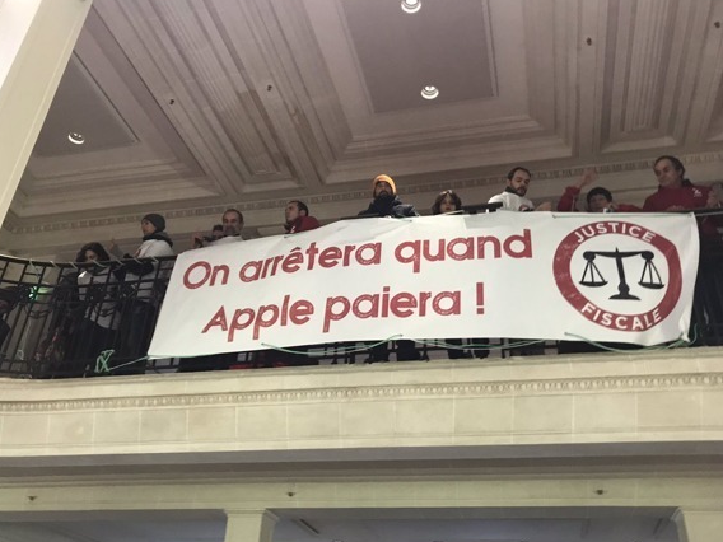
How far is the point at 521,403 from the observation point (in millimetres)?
4380

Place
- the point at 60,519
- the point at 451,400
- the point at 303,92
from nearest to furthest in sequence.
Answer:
the point at 451,400 < the point at 60,519 < the point at 303,92

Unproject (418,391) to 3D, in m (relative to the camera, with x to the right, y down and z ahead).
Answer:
(0.38, 0.81, 4.58)

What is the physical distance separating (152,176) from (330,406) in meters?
5.26

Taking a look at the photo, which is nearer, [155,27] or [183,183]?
[155,27]

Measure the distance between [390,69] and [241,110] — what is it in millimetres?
1704

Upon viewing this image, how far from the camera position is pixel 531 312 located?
4.42m

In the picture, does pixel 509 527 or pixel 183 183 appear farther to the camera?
pixel 183 183

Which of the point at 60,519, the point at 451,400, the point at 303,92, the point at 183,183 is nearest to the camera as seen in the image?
the point at 451,400

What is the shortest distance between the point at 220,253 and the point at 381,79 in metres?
2.93

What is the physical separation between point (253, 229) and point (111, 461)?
4.25m

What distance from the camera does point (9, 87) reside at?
345 cm

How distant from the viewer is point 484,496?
5.02 metres

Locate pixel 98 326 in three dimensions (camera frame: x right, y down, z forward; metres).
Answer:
(-2.32, 0.49, 6.02)

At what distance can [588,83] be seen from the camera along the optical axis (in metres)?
6.87

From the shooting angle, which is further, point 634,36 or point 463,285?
point 634,36

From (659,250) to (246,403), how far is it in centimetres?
303

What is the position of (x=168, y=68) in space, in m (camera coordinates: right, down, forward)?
(-1.98, -2.09, 6.97)

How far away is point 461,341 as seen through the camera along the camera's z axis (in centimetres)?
584

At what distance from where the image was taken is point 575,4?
6081 millimetres

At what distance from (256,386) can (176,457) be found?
0.79 m

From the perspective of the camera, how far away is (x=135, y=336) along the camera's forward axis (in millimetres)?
5742

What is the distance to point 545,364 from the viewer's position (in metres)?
4.39
